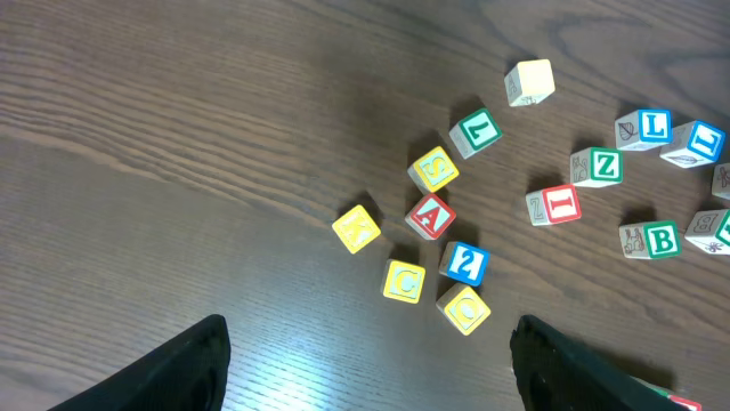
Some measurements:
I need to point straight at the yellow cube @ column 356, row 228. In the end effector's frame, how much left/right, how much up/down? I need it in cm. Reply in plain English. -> The alignment correction needed for the yellow cube @ column 356, row 228 in the gripper's own frame is 0.9 cm left and 7.9 cm down.
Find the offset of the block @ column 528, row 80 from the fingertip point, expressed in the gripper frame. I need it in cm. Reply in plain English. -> In gripper coordinates, the offset from the fingertips to the block @ column 528, row 80 is 14.2 cm right, 2.8 cm up and 27.0 cm forward.
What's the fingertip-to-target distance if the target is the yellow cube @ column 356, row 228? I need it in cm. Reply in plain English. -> The yellow cube @ column 356, row 228 lies roughly 21.1 cm from the fingertips.
